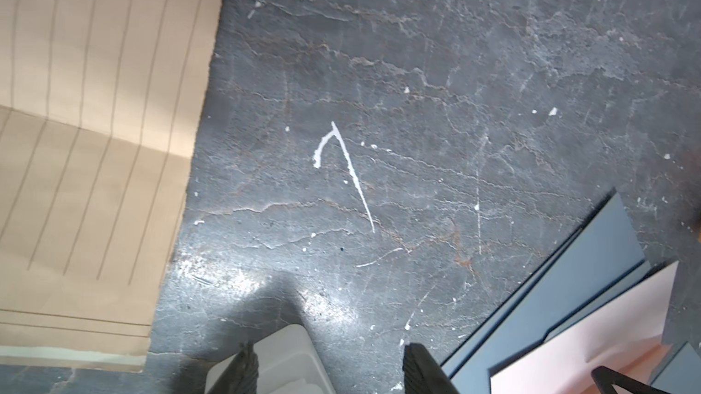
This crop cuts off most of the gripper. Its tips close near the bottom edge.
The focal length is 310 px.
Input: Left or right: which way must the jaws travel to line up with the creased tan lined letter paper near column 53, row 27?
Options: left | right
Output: left
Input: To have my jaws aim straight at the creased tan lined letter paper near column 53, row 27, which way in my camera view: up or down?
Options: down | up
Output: up
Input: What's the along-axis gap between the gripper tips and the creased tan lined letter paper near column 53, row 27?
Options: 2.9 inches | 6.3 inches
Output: 2.9 inches
